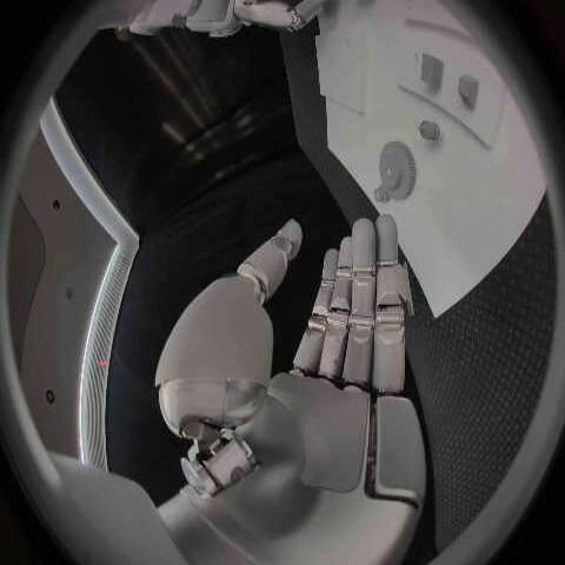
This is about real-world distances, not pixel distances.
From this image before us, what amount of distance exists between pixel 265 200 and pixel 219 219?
353mm

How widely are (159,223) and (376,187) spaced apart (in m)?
1.84

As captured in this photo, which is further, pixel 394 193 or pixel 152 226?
pixel 152 226

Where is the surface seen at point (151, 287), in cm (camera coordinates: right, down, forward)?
(-101.4, 2.8, 97.0)

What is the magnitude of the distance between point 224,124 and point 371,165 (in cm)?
115.4

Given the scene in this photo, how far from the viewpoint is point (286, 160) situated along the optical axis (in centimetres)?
122.7

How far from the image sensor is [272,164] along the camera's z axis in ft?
4.08

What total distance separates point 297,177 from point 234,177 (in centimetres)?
55.1

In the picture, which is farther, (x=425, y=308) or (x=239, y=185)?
(x=239, y=185)

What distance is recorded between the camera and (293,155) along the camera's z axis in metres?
1.23

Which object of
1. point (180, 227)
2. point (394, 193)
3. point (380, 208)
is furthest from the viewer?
point (180, 227)

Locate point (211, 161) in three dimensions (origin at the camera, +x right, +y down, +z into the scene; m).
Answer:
(-0.589, -0.781, 1.071)

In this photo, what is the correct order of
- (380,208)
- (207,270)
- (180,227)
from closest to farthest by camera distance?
(380,208), (207,270), (180,227)

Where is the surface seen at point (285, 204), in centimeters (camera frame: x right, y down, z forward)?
(0.4, -41.1, 99.4)

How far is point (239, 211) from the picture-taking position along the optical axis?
41.80 inches

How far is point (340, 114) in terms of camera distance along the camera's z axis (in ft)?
0.79

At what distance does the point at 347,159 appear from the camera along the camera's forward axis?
11.39 inches

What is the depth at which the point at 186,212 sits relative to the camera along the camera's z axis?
125.3cm

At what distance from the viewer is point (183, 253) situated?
1.02 m

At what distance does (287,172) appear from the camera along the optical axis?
1144 millimetres

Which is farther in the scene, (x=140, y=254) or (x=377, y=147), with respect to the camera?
(x=140, y=254)

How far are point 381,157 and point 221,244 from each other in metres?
0.96

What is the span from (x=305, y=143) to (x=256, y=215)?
0.54m
